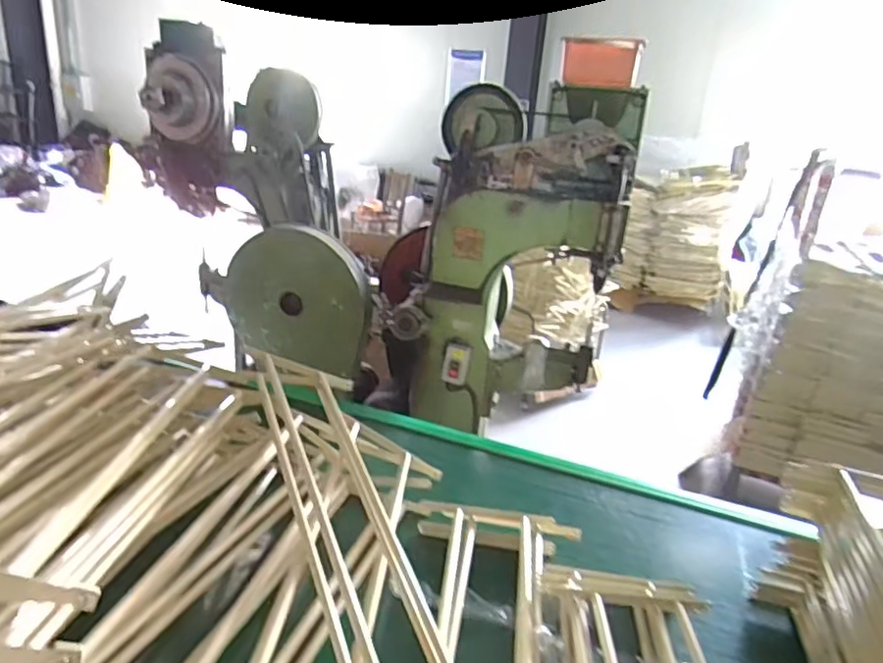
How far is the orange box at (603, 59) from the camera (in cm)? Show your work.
Endpoints: (561, 60), (640, 63)
Real size ≈ 21.4 cm
Size in the image = sqrt((640 - 561)^2 + (63 - 60)^2) = 79 px
Focal length ≈ 600 px
Distance from the camera = focal length * real size / size in the image = 600 * 21.4 / 79 = 162.5 cm
